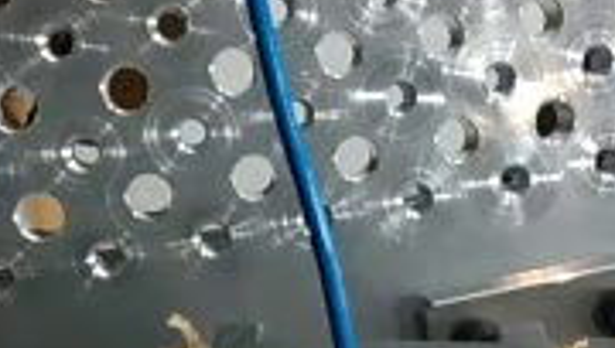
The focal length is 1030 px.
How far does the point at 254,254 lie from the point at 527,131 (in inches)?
2.31

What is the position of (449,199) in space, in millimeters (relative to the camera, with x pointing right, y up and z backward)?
(28, -5, -201)

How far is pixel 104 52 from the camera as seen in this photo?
19.1 centimetres

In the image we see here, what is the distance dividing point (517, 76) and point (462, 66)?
11 mm

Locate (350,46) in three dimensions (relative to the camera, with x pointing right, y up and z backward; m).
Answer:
(0.008, 0.024, -0.196)

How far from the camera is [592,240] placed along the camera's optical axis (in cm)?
20.5

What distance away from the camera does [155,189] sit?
19.4 cm

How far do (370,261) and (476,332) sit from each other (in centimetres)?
2.5

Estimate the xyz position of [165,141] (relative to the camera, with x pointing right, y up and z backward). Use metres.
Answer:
(-0.026, 0.006, -0.194)

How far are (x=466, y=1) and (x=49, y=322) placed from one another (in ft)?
0.33

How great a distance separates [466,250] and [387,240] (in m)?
0.02

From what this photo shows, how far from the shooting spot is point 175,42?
193 millimetres

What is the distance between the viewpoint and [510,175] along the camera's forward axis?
7.94 inches

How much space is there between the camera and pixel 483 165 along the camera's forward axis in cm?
20.1

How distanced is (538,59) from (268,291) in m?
0.07

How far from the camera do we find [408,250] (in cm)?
20.1

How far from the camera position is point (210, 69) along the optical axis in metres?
0.19

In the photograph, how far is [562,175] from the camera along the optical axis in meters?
0.20
